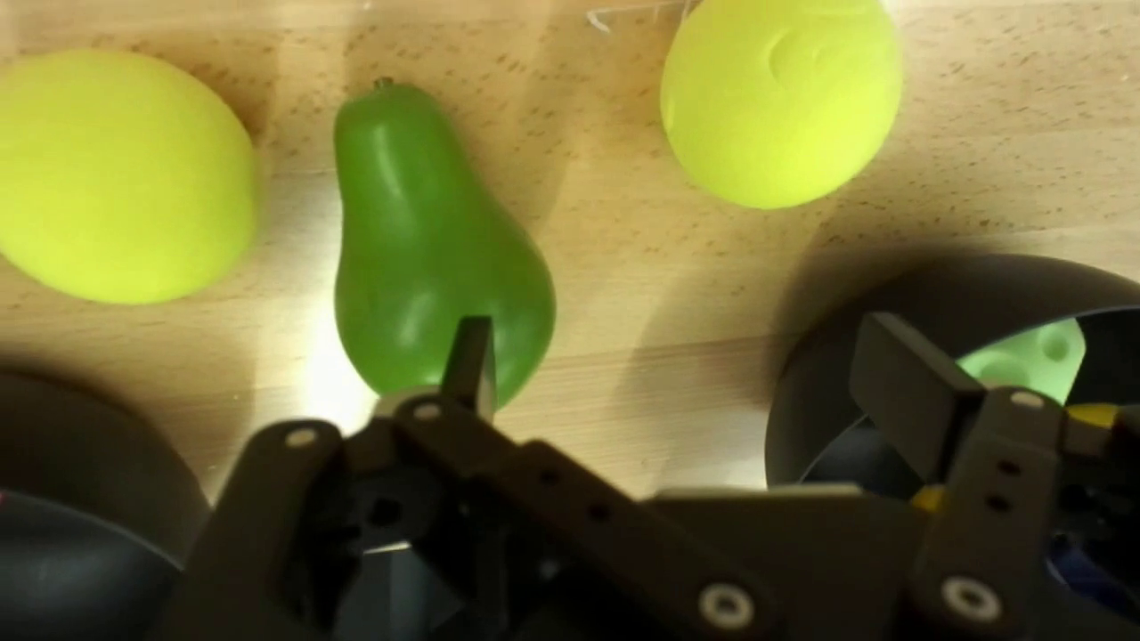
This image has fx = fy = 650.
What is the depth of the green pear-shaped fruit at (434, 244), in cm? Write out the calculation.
True size ~ 5.0 cm
Edge pixels: (341, 245), (533, 244)
Apparent size = sqrt((533 - 341)**2 + (245 - 244)**2) = 192 px
Distance from the camera = focal length * true size / apparent size = 650 * 5.0 / 192 = 16.9 cm
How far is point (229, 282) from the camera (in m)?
0.213
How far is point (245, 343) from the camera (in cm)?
22.7
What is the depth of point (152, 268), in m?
0.159
